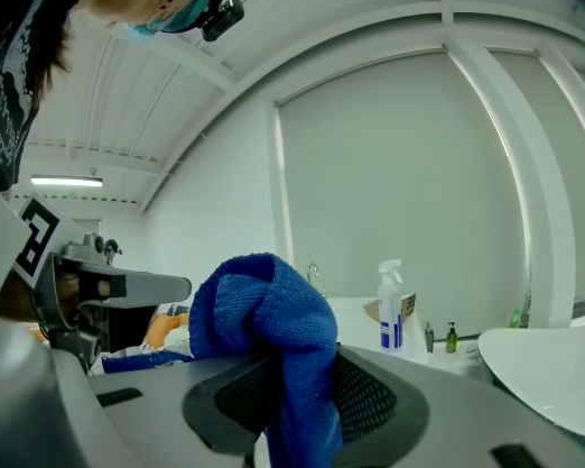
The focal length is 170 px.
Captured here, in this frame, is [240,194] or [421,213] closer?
[421,213]

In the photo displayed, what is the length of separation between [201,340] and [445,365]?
1.105 meters

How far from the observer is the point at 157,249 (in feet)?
9.029

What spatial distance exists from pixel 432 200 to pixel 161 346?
2248mm

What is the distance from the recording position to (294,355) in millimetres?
78

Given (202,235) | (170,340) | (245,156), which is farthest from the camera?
(202,235)

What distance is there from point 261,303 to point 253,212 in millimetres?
1311

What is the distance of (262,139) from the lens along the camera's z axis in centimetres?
139.7

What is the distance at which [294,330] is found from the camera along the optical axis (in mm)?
78

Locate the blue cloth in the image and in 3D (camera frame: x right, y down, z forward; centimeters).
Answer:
(275, 337), at (-1.0, 5.3, 7.8)

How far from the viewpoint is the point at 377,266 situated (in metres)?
0.966

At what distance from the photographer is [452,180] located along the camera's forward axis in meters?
0.769

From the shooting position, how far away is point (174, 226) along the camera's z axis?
2.298m

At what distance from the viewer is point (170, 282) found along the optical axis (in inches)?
5.49

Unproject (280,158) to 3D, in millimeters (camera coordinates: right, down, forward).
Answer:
(-105, -645, 1428)

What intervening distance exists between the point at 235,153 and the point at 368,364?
1.839 meters

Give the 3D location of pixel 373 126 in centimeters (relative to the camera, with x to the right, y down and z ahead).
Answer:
(55.5, -78.7, 105.6)
